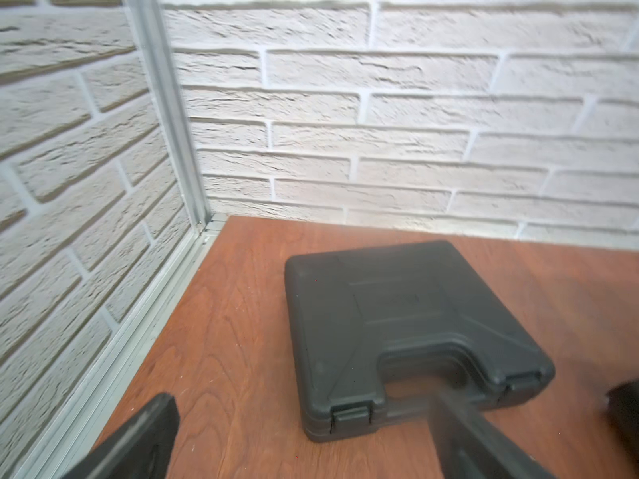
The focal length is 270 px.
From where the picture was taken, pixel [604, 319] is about 383 millimeters away.
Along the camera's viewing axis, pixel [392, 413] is 233 millimeters out.
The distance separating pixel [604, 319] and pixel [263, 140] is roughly 561 millimeters.
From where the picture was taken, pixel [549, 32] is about 359 millimeters away.
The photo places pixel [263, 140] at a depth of 470 millimeters.
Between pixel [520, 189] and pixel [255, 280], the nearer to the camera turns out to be pixel [255, 280].
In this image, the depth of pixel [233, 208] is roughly 552 millimeters.
